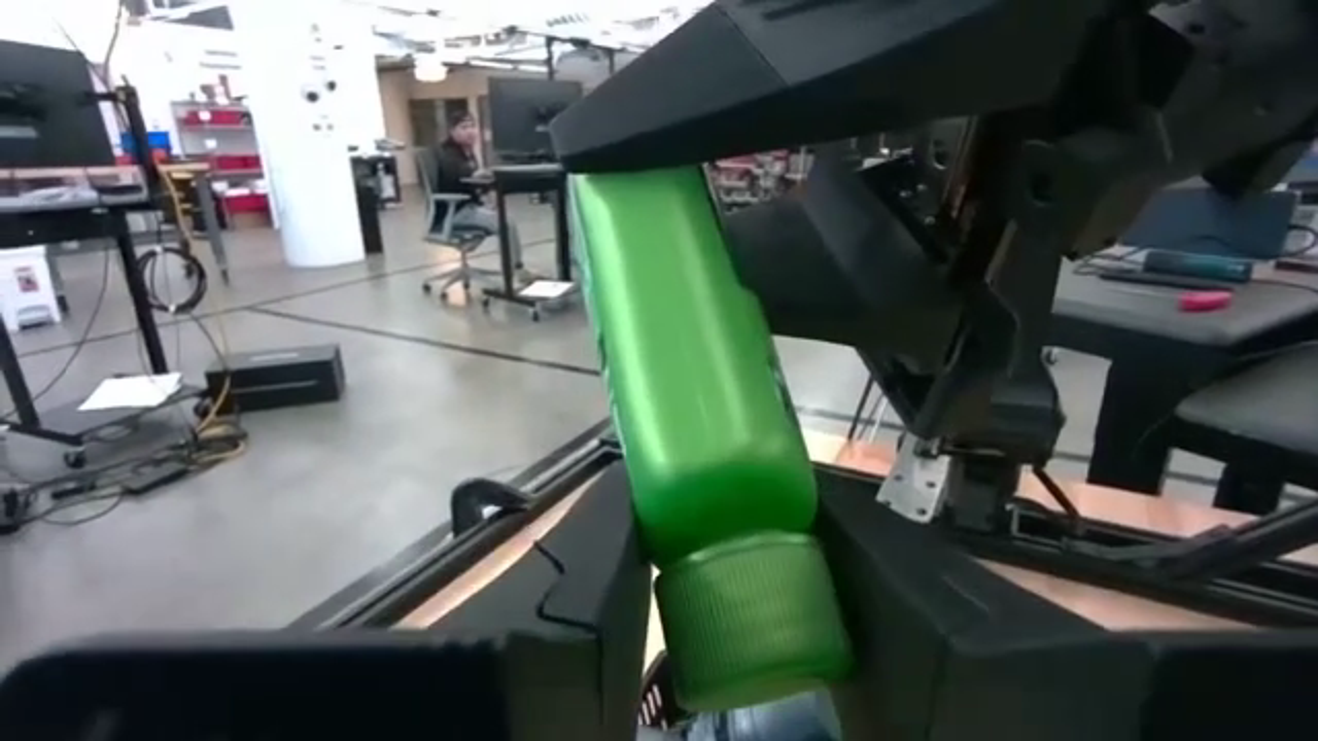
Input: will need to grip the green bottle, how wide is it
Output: 0.9in
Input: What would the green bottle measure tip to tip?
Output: 3.0in
